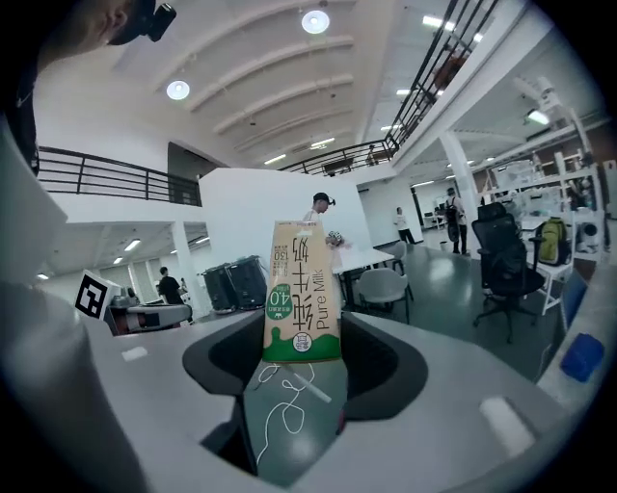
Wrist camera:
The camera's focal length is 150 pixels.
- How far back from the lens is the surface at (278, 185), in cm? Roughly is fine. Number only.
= 299
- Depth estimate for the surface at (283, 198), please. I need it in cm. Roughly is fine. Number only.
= 300
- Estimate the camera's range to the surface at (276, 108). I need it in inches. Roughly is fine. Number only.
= 156
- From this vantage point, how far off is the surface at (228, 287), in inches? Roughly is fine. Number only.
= 109
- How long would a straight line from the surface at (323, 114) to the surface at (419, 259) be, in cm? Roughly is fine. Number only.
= 597
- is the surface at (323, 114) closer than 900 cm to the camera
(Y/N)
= Y
